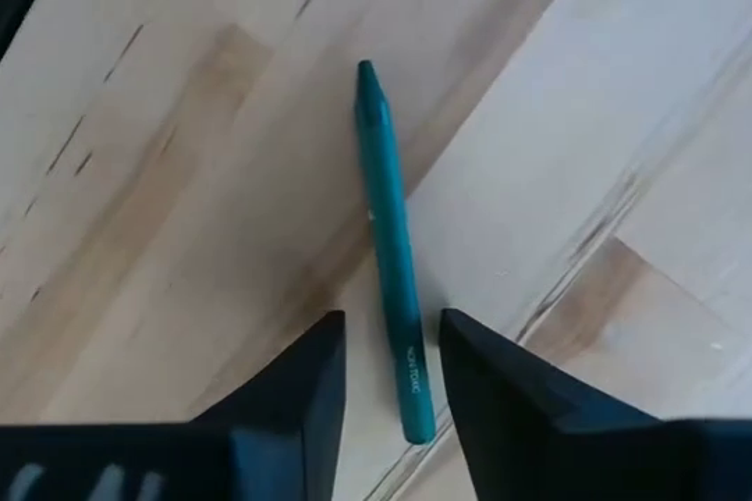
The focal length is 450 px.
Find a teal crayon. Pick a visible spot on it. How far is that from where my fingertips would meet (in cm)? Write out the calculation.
Where the fingertips would meet: pixel (400, 327), depth ≈ 10.9 cm
Teal crayon: pixel (387, 238), depth ≈ 9.3 cm
Forward = object depth - fingertip depth = 9.3 - 10.9 = -1.6 cm
Right of the fingertips ≈ -0.4 cm
Down from the fingertips ≈ -2.1 cm
Straight-line distance = √(forward² + right² + down²) = √((-1.6)² + (-0.4)² + (-2.1)²) = 2.7 cm
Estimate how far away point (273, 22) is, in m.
0.088
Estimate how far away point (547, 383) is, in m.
0.069
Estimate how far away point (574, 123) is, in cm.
9.0
